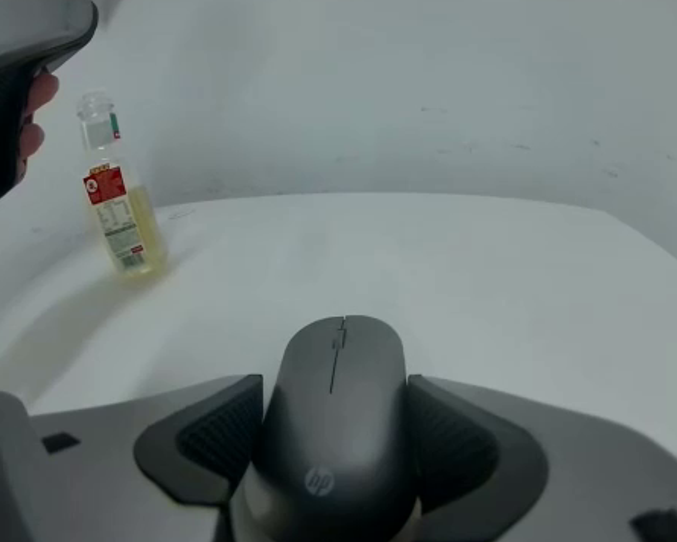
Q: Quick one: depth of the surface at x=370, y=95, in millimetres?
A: About 488 millimetres
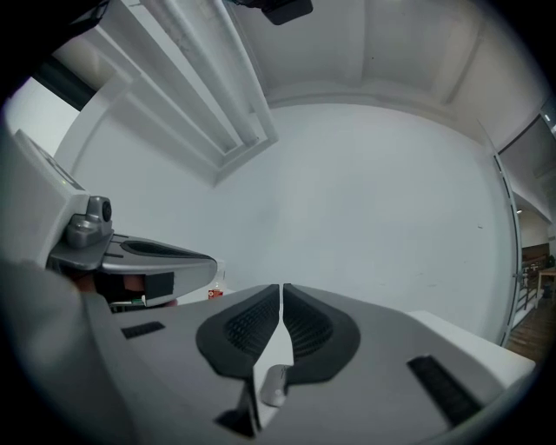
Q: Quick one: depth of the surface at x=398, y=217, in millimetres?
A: About 663 millimetres
